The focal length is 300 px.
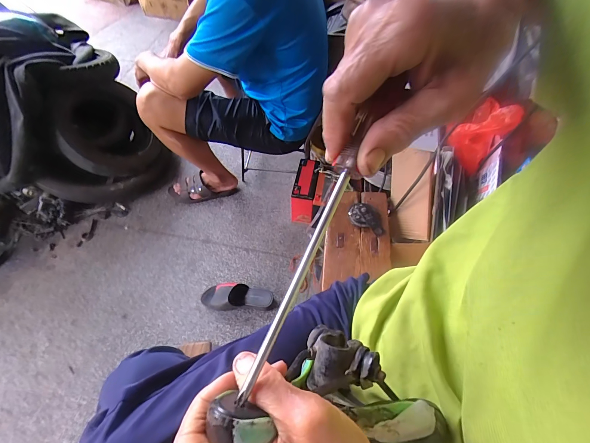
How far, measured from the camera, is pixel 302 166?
1143mm

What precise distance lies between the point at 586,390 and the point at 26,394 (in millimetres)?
1220

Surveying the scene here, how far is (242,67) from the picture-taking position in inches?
32.19

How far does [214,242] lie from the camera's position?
1.128 m

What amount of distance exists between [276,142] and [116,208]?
0.725 metres

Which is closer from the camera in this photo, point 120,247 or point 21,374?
point 21,374

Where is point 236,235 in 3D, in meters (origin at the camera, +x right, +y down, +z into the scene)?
(-0.227, 0.053, 1.153)

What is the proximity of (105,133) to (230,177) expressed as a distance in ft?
1.695

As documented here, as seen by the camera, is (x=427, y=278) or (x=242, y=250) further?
(x=242, y=250)

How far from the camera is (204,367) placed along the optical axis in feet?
1.018

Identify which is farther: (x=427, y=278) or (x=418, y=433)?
(x=427, y=278)

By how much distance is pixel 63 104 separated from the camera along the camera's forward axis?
3.377 ft

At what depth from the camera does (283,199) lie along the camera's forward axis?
127.2 cm

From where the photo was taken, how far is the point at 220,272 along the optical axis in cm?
105.7

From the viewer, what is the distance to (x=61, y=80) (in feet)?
3.291

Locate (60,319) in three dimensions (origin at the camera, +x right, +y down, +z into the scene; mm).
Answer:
(-761, 319, 971)

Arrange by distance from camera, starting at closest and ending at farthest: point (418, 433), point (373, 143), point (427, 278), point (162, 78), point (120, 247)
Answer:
point (373, 143) → point (418, 433) → point (427, 278) → point (162, 78) → point (120, 247)

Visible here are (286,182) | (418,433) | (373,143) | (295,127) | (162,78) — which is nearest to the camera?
(373,143)

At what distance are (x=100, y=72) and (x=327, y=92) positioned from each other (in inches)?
51.26

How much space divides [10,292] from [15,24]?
3.160 ft

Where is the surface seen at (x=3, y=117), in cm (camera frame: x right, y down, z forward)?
(-94.7, -33.8, 97.0)

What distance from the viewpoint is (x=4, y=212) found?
3.854 feet

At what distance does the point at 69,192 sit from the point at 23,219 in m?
0.241
